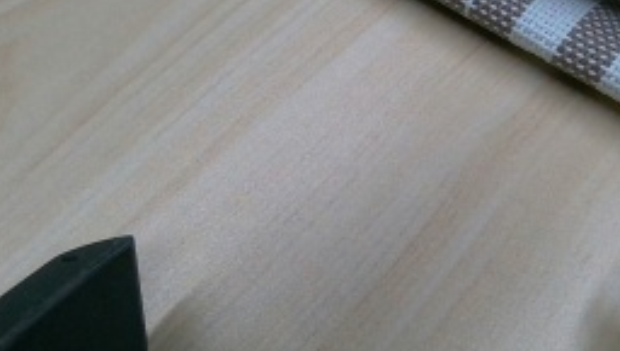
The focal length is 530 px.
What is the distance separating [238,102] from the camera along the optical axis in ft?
0.416

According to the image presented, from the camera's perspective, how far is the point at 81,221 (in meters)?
0.113

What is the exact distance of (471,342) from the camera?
94 millimetres

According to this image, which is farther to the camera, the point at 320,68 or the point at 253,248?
the point at 320,68

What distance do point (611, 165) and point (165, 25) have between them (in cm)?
11.3

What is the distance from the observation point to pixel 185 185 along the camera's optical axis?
11.6cm

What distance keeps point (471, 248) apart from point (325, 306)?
0.104 ft

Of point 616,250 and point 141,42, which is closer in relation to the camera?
point 616,250

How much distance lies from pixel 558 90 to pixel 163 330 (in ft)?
0.336

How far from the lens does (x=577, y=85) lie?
123 millimetres

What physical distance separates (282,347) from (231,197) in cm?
3.4

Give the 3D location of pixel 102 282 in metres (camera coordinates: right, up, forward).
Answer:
(-0.029, -0.015, 0.075)

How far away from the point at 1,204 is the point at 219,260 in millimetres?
50

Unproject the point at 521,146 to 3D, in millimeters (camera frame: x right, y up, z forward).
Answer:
(48, 6, 115)

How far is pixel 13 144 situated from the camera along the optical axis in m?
0.125

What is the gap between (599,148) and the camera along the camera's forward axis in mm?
114

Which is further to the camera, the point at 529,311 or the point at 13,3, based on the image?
the point at 13,3

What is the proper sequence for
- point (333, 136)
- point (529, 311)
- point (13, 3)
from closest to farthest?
point (529, 311)
point (333, 136)
point (13, 3)

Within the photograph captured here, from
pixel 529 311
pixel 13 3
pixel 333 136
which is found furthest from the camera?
pixel 13 3

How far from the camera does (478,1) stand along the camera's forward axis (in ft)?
0.411

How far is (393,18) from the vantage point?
0.138 m

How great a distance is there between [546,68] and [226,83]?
3.05 inches

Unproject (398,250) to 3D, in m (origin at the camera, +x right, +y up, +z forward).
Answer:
(0.018, -0.015, 0.105)
